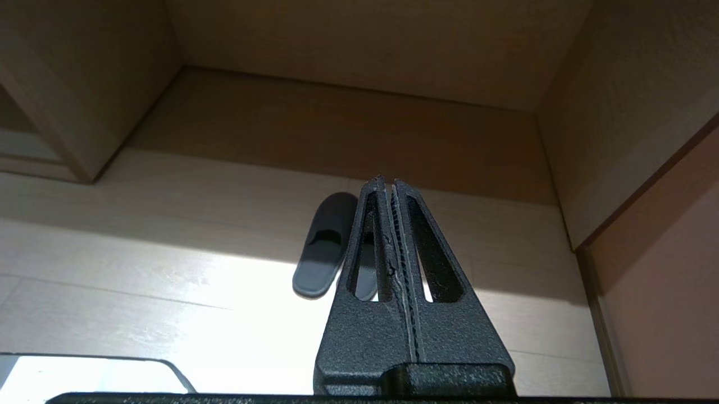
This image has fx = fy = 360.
Comparing the surface at 152,136 and the surface at 72,221, the smaller distance from the camera belongs to the surface at 72,221.
Comparing the surface at 119,47 and the surface at 509,307, the smaller distance from the camera belongs to the surface at 509,307.
The surface at 601,127 appears at a camera distance of 80 centimeters.
The camera's distance to the surface at 582,173 comes out to 85 centimeters.
Measured from the camera, the surface at 577,219 is 85 centimeters away.
Measured point to point, the surface at 119,47 and the surface at 582,173 are 117 centimeters apart.
distance from the surface at 601,127 to the surface at 509,307 is roughly 45 centimeters
Straight-line distance, the surface at 72,221 to the surface at 577,219: 117 centimeters.
